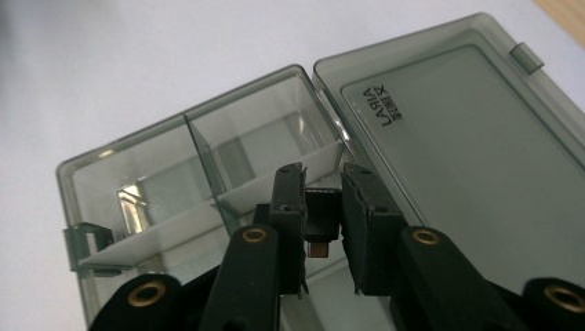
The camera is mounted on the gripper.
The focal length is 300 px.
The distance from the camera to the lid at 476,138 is 18 cm.
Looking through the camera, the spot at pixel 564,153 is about 17 cm away.
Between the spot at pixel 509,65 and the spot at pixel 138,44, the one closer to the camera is the spot at pixel 509,65.
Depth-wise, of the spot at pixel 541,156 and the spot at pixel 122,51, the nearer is the spot at pixel 541,156.
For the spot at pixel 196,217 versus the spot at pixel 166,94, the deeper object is the spot at pixel 166,94.
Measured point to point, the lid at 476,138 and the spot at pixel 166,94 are 20 cm apart.
